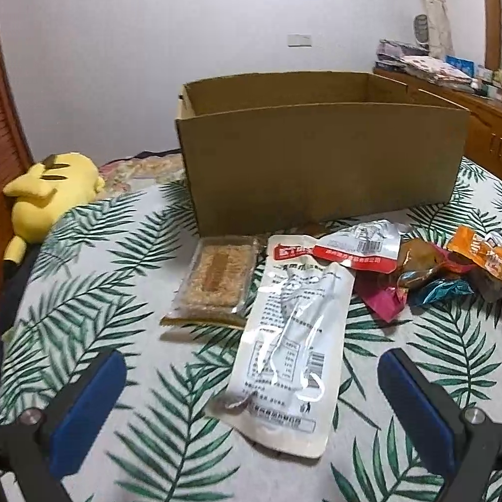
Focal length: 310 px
Q1. Depth comparison between the white pouch and the open cardboard box: which is farther?
a: the open cardboard box
b: the white pouch
A1. a

Q2. Give your best guess for how wide the white pouch is.
a: 3.8 centimeters
b: 6.7 centimeters
A2. b

Q3. Which has more distance from the camera: the brown bar pack or the yellow plush toy?
a: the brown bar pack
b: the yellow plush toy
A3. b

Q4. In three-dimensional space, how far apart are the white pouch at column 291, row 345 and the brown bar pack at column 218, row 276?
a: 4.9 centimeters
b: 8.1 centimeters
A4. b

Q5. Need depth of the palm-leaf tablecloth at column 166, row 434 from the camera.
a: 40.4 centimeters
b: 64.6 centimeters
c: 25.3 centimeters
d: 15.8 centimeters
A5. d

